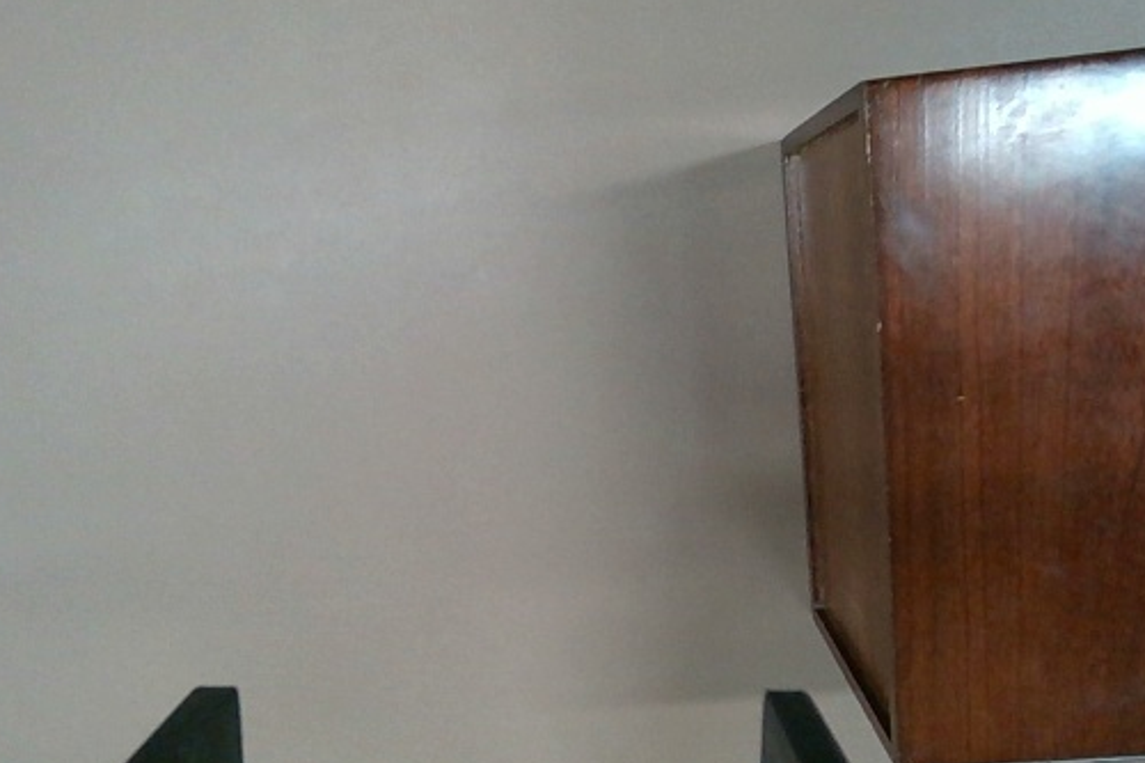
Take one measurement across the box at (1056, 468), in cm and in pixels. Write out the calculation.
Physical span ~ 34.0 cm
Opposite edges: (1029, 63), (1076, 760)
Span in pixels = sqrt((1076 - 1029)**2 + (760 - 63)**2) = 699 px
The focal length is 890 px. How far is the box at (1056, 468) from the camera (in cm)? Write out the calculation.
Distance = focal length * physical span / span in pixels = 890 * 34.0 / 699 = 43.3 cm
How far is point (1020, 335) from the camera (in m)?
0.414
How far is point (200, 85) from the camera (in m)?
0.630
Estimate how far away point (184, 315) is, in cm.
65.7
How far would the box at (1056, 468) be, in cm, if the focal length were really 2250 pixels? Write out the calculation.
Distance = focal length * physical span / span in pixels = 2250 * 34.0 / 699 = 109.4 cm
